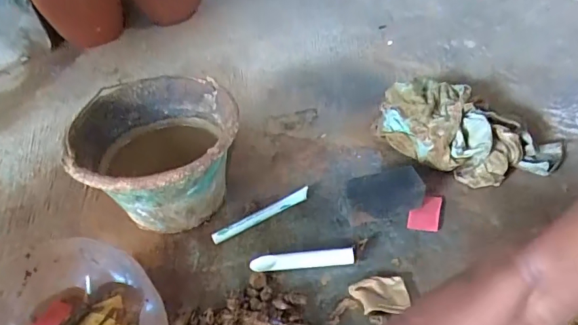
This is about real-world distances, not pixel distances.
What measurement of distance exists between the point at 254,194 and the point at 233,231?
8.8cm

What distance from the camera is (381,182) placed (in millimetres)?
655

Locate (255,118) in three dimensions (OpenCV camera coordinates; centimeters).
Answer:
(-7.2, -9.4, 90.5)

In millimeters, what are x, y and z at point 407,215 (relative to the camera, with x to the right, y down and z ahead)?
(183, 83, 660)

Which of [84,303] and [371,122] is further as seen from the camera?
[371,122]

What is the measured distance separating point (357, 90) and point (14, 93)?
85.7 cm

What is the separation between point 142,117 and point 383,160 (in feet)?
1.391

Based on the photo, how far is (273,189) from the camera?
2.413ft

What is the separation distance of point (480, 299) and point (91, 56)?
1.120 meters

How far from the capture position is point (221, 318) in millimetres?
554

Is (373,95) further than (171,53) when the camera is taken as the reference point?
No

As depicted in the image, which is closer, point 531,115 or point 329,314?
point 329,314

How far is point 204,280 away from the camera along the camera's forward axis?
0.617 meters

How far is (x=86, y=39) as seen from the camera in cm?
119.9

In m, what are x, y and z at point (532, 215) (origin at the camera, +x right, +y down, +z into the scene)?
(0.371, 0.081, 0.649)

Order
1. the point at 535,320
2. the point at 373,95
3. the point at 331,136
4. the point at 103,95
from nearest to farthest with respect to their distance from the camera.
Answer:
1. the point at 535,320
2. the point at 103,95
3. the point at 331,136
4. the point at 373,95

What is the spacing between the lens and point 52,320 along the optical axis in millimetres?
558

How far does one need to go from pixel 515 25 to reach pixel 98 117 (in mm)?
950

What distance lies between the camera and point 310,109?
0.882 meters

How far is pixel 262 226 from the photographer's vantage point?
66.8 cm

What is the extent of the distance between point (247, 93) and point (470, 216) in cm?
55.1

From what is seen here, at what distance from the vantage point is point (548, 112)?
784 mm

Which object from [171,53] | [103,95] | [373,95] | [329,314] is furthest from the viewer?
[171,53]
